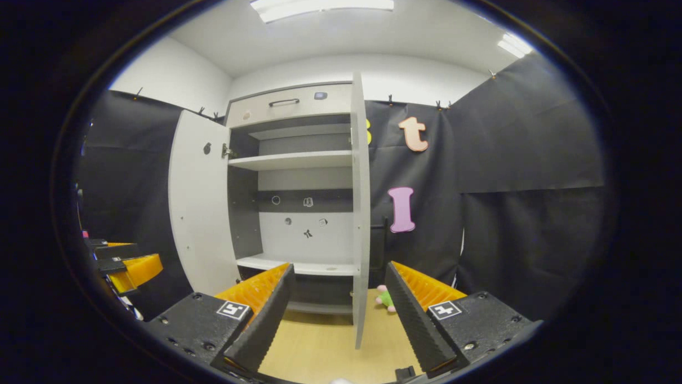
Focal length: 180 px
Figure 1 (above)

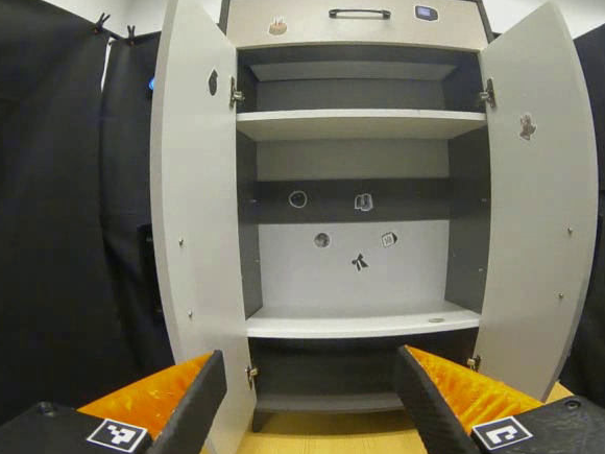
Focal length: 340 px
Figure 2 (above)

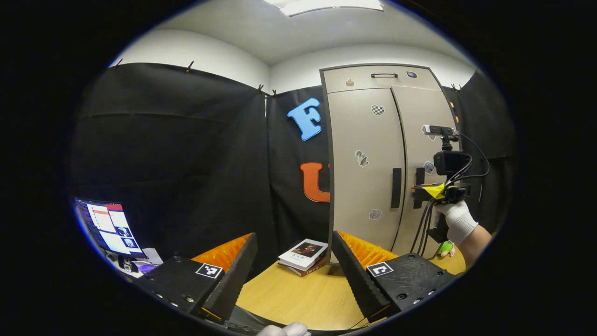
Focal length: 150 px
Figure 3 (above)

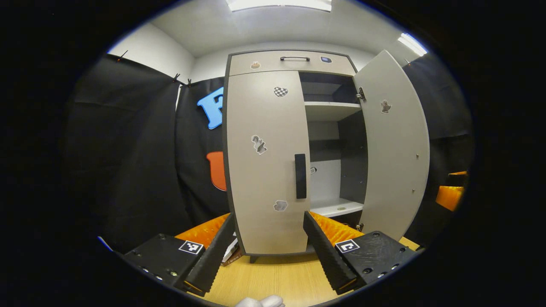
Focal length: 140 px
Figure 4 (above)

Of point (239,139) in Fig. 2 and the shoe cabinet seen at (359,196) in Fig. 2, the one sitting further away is the shoe cabinet seen at (359,196) in Fig. 2.
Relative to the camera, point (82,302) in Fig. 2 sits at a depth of 86.8 cm.
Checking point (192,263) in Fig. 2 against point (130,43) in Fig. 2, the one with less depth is point (192,263) in Fig. 2.
